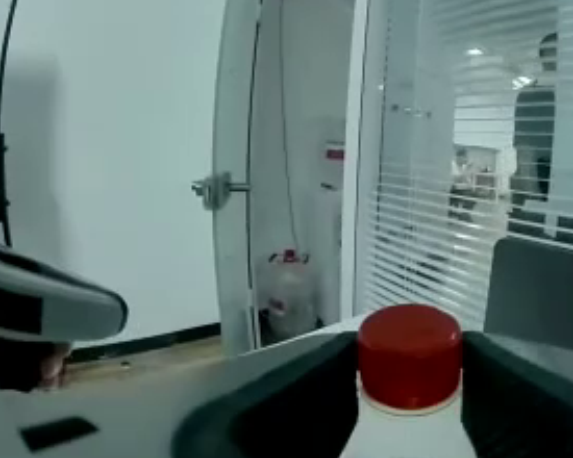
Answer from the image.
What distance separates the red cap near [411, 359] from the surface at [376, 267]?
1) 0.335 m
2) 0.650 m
2) 0.650 m
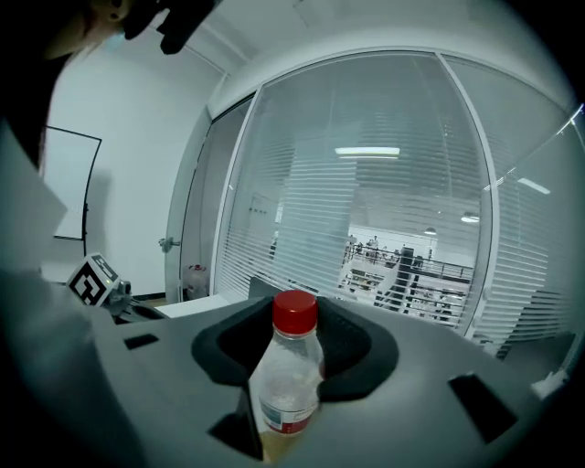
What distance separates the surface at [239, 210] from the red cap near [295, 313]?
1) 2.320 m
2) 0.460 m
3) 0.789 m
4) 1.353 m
3) 0.789 m
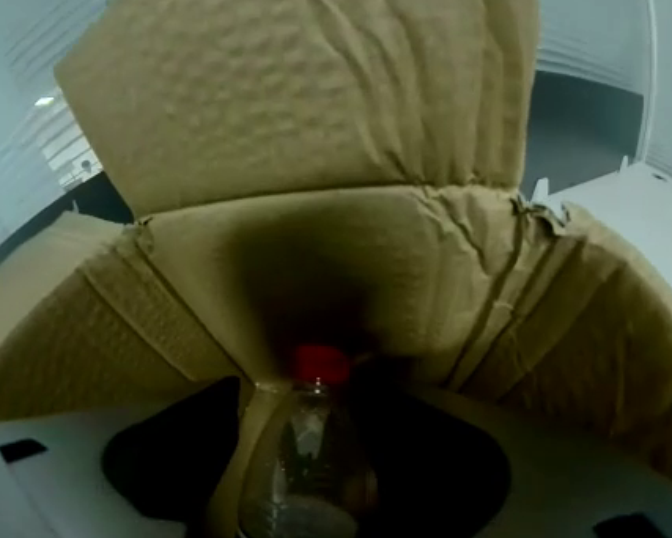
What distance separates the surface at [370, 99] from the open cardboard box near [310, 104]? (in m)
0.017 m.
